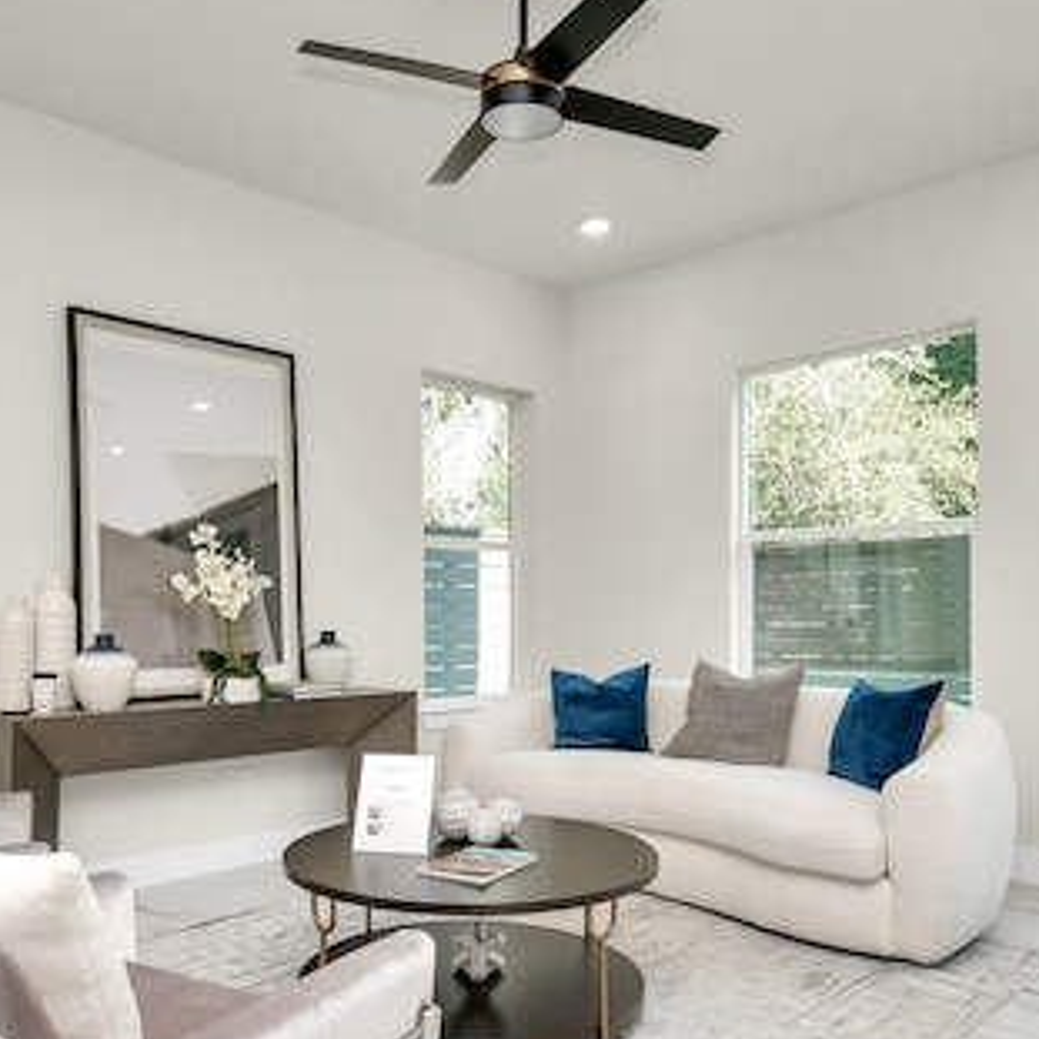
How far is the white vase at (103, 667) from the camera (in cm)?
371.3
